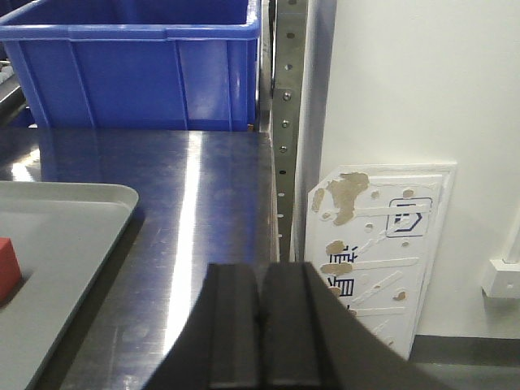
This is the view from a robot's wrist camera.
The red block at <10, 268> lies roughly 23.5 cm from the fingertips.
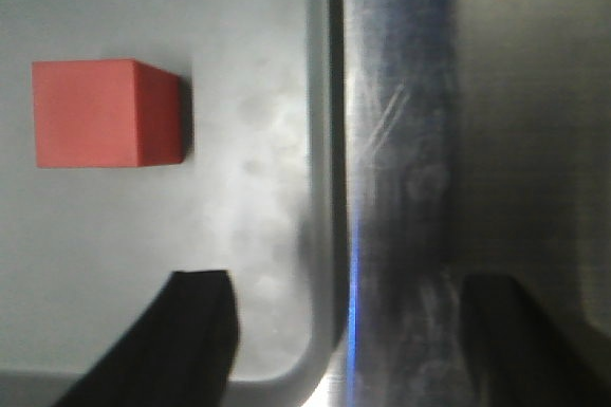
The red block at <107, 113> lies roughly 10.2 cm from the fingertips.
